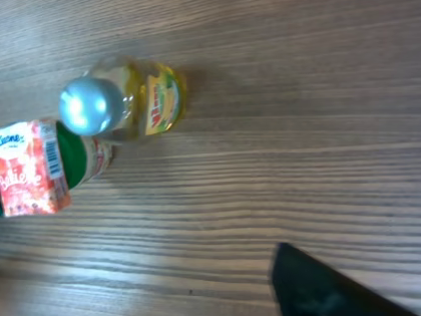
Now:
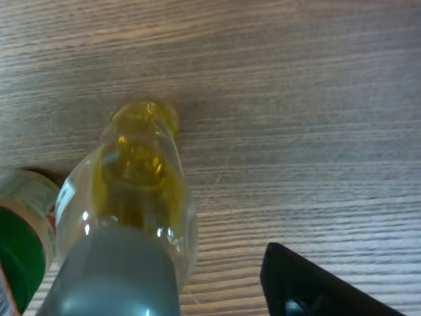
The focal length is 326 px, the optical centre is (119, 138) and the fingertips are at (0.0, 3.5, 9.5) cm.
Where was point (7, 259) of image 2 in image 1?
[62, 144]
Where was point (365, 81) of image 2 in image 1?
[326, 51]
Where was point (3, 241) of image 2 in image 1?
[62, 135]
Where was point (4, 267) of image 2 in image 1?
[60, 148]
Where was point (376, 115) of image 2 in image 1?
[338, 78]
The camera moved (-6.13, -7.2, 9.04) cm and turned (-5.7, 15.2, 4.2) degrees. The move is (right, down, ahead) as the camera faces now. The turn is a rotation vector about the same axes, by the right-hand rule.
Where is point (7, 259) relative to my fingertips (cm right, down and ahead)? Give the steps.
Match in image 1: (62, 144)
Lens distortion: small
Corrected for the turn = (62, 144) rotated by (5.7, -15.2, -4.2) degrees = (-35, 118)
Disparity in y = 118 - 259 = -141 px
Pixels from centre = 118 - 138 = -20 px
Depth = (focal length · move down - pixels from centre · move ahead) / disparity = (326 · (-7.2) - (-20) · 9.04) / (-141) = (-2347.2 - (-180.8)) / (-141) = -2166.4 / (-141) = 15.4 cm
Right of the camera = (x - centre x) · depth / focal length = (7 - 119) · 15.4 / 326 = -5.3 cm
Down from the camera = (y - centre y) · depth / focal length = (259 - 138) · 15.4 / 326 = 5.7 cm
From the fingertips = (right, down, depth) - fingertips = (-5.3, 5.7, 15.4) - (0.0, 3.5, 9.5) = (-5.3, 2.2, 5.9) cm
Would the fingertips close on that exact spot? no
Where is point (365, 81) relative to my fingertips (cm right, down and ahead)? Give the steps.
Match in image 1: (326, 51)
Lens distortion: small
Corrected for the turn = (326, 51) rotated by (5.7, -15.2, -4.2) degrees = (217, 17)
Disparity in x = 217 - 365 = -148 px
Pixels from centre = 217 - 119 = 98 px
Depth = (focal length · move right - pixels from centre · move ahead) / disparity = (326 · (-6.13) - 98 · 9.04) / (-148) = (-1998.38 - 885.92) / (-148) = -2884.3 / (-148) = 19.5 cm
Right of the camera ≈ 14.9 cm
Down from the camera ≈ -3.5 cm
From the fingertips = (right, down, depth) - fingertips = (14.9, -3.5, 19.5) - (0.0, 3.5, 9.5) = (14.9, -7.0, 10.0) cm
Would the fingertips close on that exact spot? no
